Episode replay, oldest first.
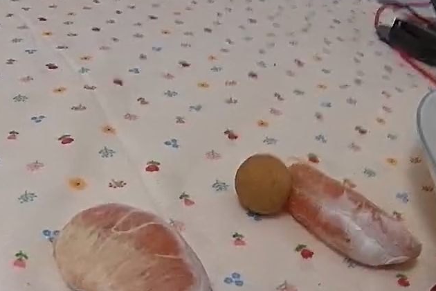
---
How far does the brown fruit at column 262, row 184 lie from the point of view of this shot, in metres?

About 0.217 metres.

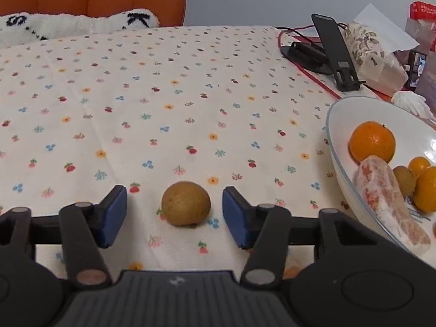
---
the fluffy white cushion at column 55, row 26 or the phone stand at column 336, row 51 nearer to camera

The nearer one is the phone stand.

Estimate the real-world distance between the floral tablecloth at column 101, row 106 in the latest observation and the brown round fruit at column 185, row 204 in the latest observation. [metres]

Straight line: 0.126 metres.

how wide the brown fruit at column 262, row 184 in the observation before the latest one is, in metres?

About 0.025 metres, judging by the image.

